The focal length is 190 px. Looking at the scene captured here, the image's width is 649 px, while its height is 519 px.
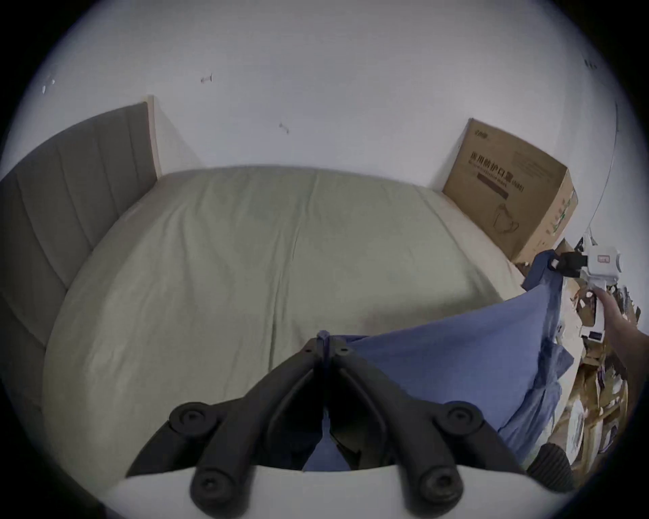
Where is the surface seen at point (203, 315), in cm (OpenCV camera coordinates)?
(-18.6, 8.4, 25.1)

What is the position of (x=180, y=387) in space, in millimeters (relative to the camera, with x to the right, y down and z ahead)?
(-188, 165, 167)

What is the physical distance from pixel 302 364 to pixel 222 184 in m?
0.669

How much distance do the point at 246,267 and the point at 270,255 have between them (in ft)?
0.177

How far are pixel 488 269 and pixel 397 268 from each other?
0.384 metres

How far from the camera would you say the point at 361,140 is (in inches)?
29.16

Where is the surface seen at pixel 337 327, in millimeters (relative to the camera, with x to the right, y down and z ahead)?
(20, 102, 278)

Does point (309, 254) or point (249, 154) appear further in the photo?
point (249, 154)

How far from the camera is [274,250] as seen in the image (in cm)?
37.6

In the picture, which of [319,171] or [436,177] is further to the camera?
[436,177]

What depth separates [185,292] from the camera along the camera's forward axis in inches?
10.57

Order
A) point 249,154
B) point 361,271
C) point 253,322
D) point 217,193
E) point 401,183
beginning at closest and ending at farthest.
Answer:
point 253,322 → point 361,271 → point 217,193 → point 249,154 → point 401,183

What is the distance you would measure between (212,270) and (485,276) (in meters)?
0.691

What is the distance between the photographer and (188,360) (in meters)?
0.196

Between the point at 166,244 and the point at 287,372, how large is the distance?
0.437 meters

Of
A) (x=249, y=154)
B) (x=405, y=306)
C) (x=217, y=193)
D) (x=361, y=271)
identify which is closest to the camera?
(x=405, y=306)

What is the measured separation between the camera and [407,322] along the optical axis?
0.985ft

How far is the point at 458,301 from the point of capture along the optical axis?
35.1cm

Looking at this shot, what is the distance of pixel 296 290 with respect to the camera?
0.316 m

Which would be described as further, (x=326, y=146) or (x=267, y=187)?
(x=326, y=146)

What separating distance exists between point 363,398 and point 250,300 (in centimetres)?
26.3

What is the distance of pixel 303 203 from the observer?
1.738 feet

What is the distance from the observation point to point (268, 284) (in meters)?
0.315
